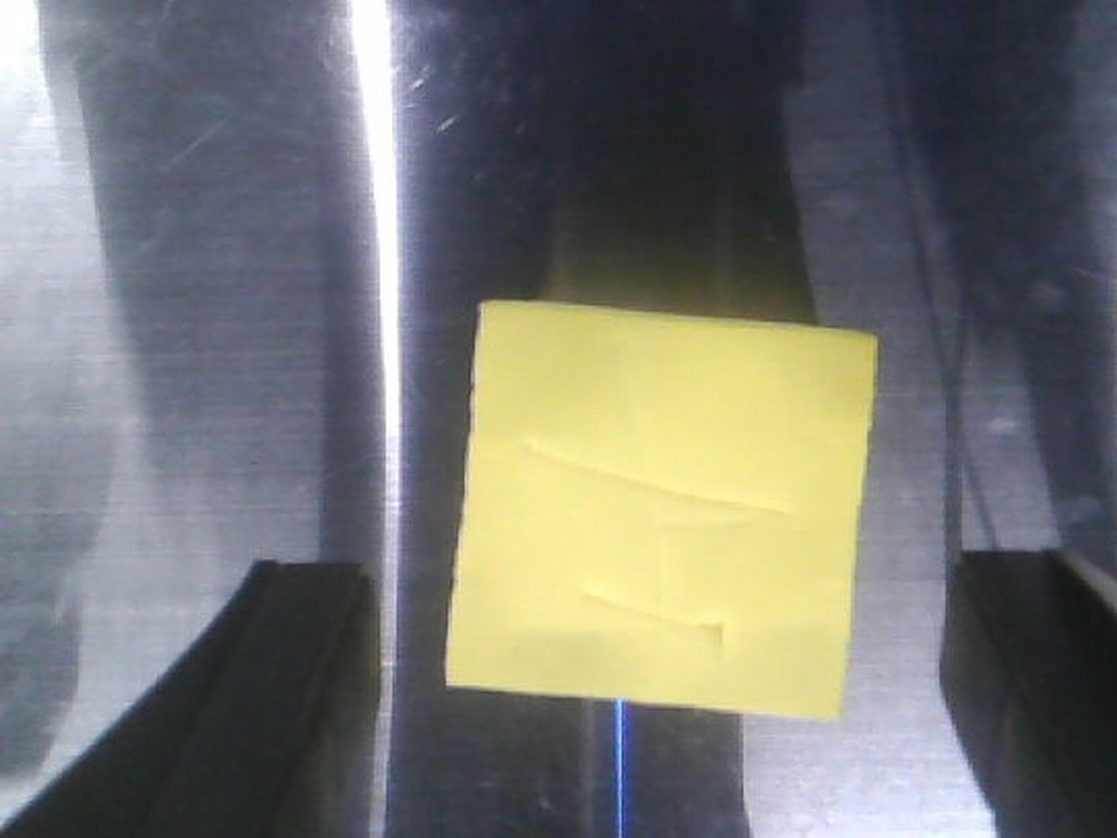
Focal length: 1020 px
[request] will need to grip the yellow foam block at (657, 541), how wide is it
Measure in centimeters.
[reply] Somewhere near 5.7 cm.
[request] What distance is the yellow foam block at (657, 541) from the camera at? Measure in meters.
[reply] Roughly 0.148 m.
